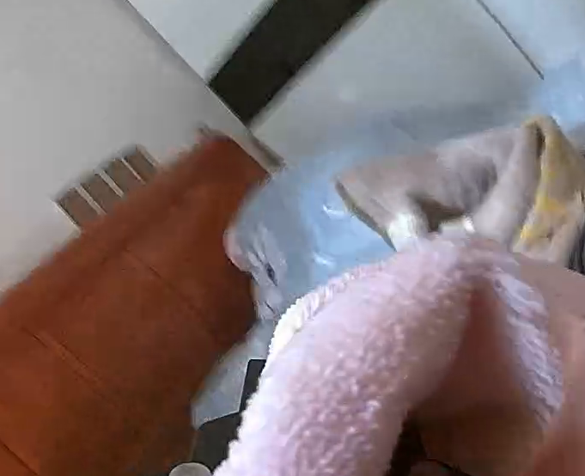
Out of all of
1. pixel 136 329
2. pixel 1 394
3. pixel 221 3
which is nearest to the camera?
pixel 1 394

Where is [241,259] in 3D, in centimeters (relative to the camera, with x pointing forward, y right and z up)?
(148.4, -14.3, -6.2)

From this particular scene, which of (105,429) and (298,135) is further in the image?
(298,135)

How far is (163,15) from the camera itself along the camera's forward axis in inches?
81.12

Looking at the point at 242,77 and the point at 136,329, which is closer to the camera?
the point at 136,329

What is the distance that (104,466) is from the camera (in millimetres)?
1086

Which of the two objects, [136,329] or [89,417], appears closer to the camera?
[89,417]

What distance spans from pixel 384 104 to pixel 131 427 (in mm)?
1372

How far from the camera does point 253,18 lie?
1.897m

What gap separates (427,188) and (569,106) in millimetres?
649

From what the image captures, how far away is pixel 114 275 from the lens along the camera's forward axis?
1378mm

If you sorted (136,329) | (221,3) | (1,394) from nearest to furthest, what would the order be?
(1,394), (136,329), (221,3)

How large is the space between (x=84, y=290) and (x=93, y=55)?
1067 millimetres

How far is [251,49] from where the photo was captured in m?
1.977

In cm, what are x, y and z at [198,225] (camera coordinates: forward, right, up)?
(162.4, -29.4, 3.9)

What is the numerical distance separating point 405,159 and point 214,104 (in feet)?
5.606

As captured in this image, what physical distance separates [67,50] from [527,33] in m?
1.667

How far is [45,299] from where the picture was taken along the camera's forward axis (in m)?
1.233

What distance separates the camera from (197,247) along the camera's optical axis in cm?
157.5

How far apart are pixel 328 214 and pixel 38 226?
0.890 meters

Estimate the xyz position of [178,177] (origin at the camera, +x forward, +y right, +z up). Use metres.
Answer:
(1.713, -0.378, 0.200)

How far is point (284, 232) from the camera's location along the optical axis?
1322mm

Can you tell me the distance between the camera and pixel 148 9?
2081 millimetres
